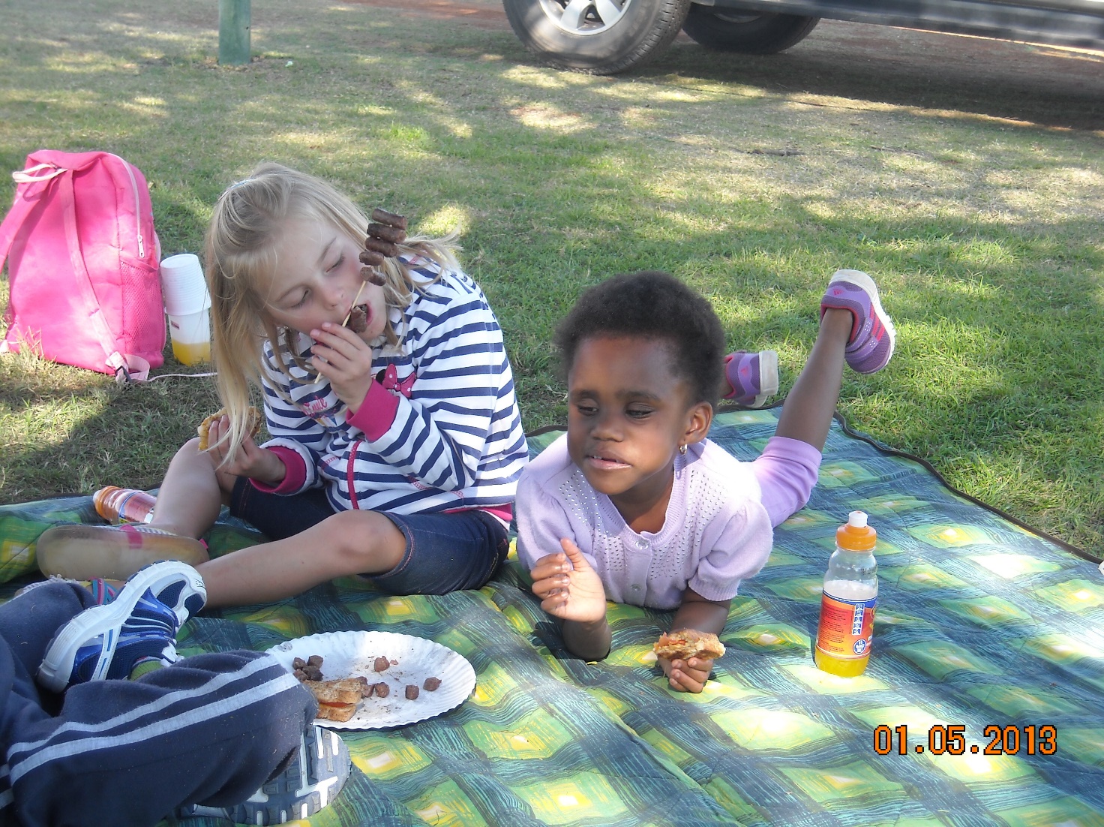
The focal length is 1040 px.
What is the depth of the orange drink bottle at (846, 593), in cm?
230.3
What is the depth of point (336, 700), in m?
2.13
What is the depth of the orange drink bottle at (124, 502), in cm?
294.1
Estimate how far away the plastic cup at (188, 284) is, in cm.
405.1
